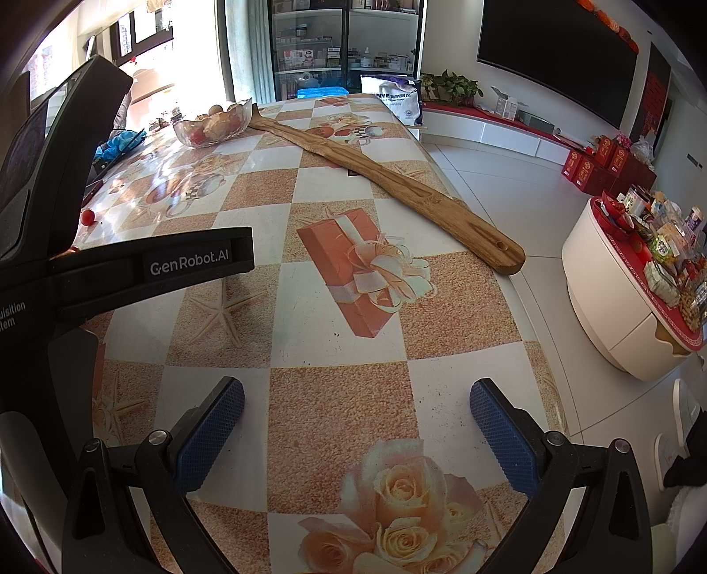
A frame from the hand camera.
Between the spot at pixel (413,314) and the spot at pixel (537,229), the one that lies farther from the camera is the spot at pixel (537,229).
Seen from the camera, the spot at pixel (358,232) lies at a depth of 173 mm.
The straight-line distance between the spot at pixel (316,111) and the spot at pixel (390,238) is 351 mm.
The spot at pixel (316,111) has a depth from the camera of 368 mm.
